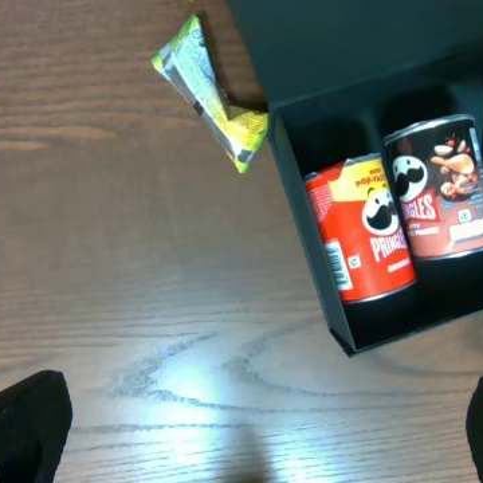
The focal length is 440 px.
<question>Please give the horizontal and the vertical move that line up the jaws with the box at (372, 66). Use inches. Reply in plain English.</question>
<answer>Move 3.0 inches right and 1.9 inches up to align with the box.</answer>
<question>Give me the side offset to the red can at (360, 226), measured from the fingertips. Use inches. Reply in plain English.</question>
<answer>Estimate: 2.7 inches right.</answer>
<question>would 23 inches of forward travel leave the gripper short of the box
(Y/N)</question>
<answer>N.</answer>
<question>What's the camera depth reading for the red can at (360, 226) in inches? Reply in plain English.</question>
<answer>It's about 12.3 inches away.</answer>
